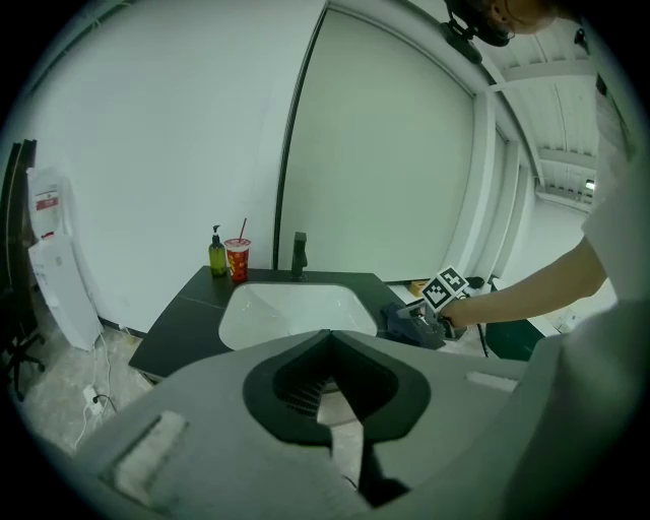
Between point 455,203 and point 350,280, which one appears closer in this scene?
point 350,280

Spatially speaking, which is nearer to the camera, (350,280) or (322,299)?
(322,299)

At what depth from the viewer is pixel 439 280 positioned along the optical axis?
0.286m

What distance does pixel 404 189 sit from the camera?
2.876 feet

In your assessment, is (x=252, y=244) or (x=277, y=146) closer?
(x=277, y=146)

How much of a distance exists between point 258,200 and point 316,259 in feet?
1.510

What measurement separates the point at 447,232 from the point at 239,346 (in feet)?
5.132

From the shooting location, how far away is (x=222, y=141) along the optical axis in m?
0.453

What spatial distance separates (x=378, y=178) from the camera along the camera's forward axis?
0.808 meters

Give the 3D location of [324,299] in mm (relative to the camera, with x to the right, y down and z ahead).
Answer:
(-6, 163, 552)

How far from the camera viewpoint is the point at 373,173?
0.790 meters

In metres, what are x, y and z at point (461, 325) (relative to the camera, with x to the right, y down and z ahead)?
(0.300, 0.156, 0.256)

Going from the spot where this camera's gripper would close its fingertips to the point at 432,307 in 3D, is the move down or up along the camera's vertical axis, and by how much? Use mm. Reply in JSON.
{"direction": "down", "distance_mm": 64}

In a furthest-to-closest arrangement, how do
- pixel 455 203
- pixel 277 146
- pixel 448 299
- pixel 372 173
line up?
pixel 455 203, pixel 372 173, pixel 277 146, pixel 448 299

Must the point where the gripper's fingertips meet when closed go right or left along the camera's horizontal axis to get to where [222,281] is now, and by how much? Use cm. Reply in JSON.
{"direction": "left", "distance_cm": 36.9}

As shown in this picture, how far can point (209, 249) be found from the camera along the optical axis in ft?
1.482

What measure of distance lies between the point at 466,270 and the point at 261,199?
7.623 feet

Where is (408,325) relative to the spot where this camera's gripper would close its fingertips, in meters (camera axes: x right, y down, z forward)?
(0.220, 0.142, 0.262)

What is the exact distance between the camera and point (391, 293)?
23.81 inches

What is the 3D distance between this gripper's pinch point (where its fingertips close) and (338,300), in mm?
462

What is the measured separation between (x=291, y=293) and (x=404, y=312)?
376 mm

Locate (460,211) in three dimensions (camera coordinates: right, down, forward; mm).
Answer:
(1213, -392, 1093)

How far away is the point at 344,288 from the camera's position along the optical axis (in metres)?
0.595

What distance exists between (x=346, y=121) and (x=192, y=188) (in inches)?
31.57

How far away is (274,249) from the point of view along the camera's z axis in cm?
79.5

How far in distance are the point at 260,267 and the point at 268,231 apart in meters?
0.185

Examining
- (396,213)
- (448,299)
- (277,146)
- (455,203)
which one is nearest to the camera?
(448,299)
